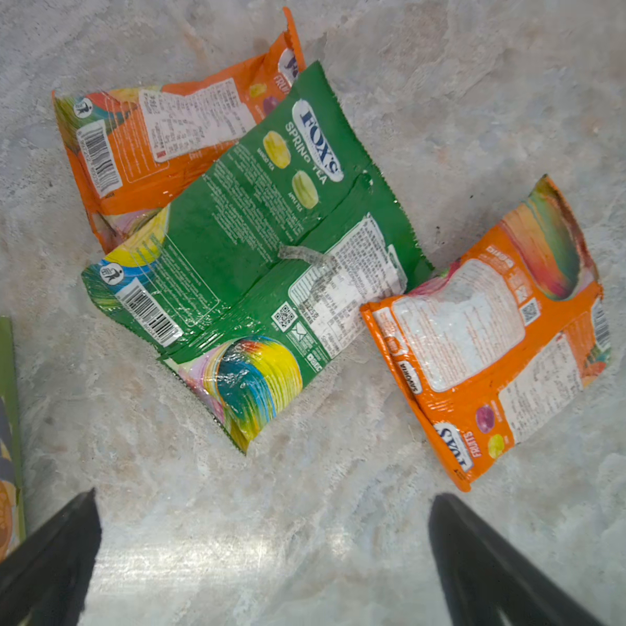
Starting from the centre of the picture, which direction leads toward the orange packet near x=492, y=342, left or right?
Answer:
Right
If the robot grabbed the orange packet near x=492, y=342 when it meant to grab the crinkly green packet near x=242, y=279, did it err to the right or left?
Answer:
Right
